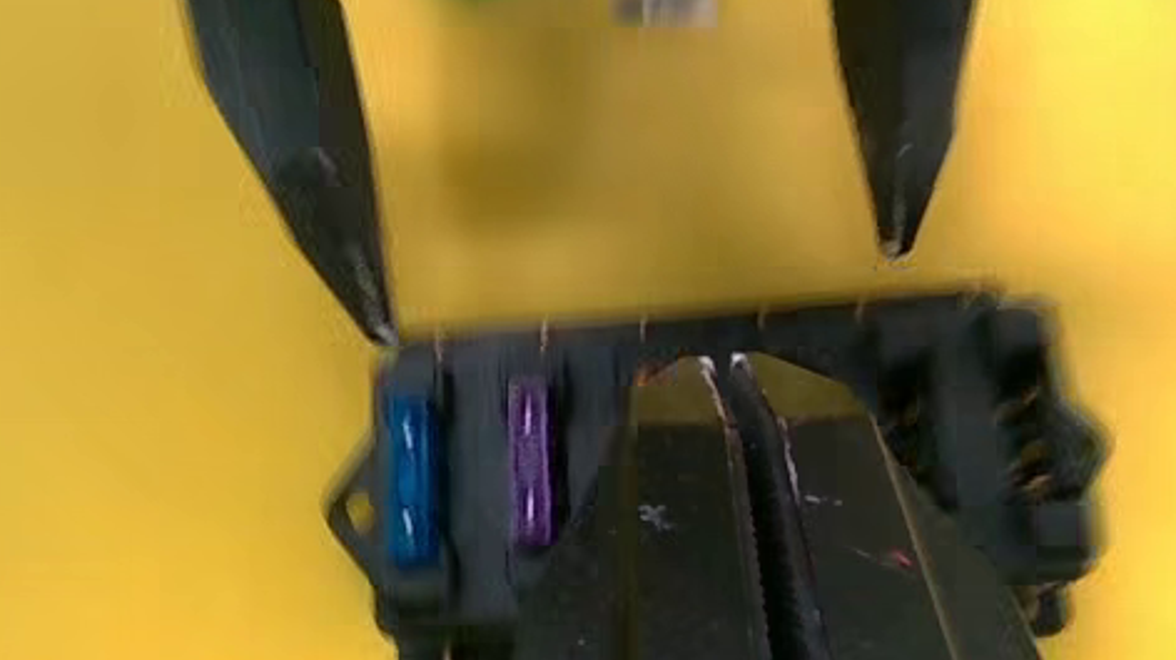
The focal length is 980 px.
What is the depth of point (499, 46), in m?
0.170
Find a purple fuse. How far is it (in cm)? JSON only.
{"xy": [529, 392], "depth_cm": 13.0}
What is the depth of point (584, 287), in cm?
15.6
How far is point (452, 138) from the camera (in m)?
0.165
